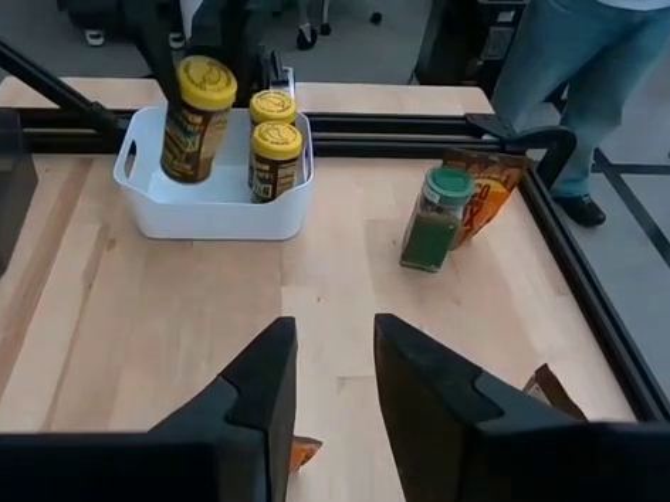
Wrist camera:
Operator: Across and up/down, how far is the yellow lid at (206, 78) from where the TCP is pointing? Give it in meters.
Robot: left by 0.072 meters; up by 0.060 meters
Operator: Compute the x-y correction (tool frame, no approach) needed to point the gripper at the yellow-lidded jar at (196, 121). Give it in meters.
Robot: left by 0.082 meters; up by 0.028 meters
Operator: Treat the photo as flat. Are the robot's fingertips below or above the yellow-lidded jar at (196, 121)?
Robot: below
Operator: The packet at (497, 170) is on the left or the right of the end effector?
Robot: right
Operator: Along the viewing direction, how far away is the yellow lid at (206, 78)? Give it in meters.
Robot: 0.352 meters
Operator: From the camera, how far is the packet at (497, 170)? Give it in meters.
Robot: 0.435 meters
